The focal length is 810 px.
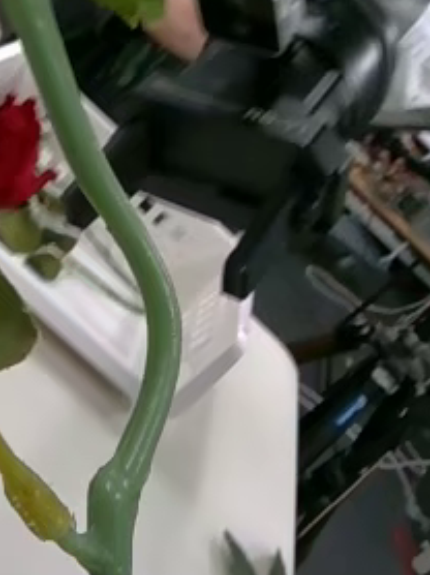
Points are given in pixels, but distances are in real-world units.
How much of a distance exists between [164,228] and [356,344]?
0.59 metres

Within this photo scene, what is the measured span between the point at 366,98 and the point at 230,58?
83 mm

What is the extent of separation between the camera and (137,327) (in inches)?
34.02

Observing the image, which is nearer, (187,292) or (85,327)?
(85,327)

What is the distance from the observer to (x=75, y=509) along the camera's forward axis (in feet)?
2.00

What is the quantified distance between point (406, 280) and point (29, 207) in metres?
3.54

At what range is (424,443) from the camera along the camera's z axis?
11.778 feet

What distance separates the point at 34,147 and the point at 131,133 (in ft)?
1.35

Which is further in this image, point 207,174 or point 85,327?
point 85,327

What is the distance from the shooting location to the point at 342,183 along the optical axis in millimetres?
372

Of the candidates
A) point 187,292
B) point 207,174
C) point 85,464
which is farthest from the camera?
point 187,292

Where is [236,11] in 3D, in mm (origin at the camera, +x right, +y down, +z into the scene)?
(9, -117, 338)

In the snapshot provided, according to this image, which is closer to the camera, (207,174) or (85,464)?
(207,174)

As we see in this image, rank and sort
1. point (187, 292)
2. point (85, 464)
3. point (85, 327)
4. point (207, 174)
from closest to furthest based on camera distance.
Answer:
point (207, 174), point (85, 464), point (85, 327), point (187, 292)

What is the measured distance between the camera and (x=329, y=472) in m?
1.31

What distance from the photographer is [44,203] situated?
80.6 centimetres

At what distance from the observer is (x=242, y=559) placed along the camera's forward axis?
0.73 m

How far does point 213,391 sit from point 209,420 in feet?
0.18

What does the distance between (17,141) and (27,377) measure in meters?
0.23

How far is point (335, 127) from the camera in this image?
396 mm

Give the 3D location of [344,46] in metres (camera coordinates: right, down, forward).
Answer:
(0.065, -0.122, 0.411)

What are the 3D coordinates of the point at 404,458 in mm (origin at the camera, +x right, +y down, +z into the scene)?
(731, 661, 3380)

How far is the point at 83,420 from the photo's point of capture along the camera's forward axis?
0.70 meters
